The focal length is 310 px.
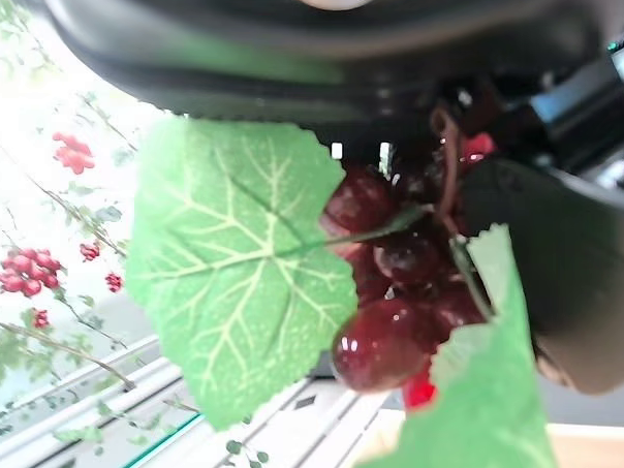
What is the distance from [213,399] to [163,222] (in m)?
0.04

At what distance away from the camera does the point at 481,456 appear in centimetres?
5.1

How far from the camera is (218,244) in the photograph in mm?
75

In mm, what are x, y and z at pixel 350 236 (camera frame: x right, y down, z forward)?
(11, 0, 92)

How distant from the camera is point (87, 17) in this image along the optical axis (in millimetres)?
49

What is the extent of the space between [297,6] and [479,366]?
69 millimetres

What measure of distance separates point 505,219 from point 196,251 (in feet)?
0.23

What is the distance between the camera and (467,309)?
82 millimetres

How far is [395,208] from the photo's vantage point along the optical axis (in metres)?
0.09

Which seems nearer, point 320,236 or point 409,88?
point 409,88

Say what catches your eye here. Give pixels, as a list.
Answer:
- red grapes (398, 282)

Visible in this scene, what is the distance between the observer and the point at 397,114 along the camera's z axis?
6.1cm

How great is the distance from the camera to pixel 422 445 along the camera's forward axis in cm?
5.6

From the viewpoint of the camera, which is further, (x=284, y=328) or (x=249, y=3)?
(x=284, y=328)

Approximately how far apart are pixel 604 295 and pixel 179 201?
90 mm

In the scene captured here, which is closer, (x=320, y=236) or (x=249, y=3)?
(x=249, y=3)

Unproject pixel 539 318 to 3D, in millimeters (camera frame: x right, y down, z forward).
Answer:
(54, 20, 71)

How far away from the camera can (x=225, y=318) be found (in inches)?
2.98
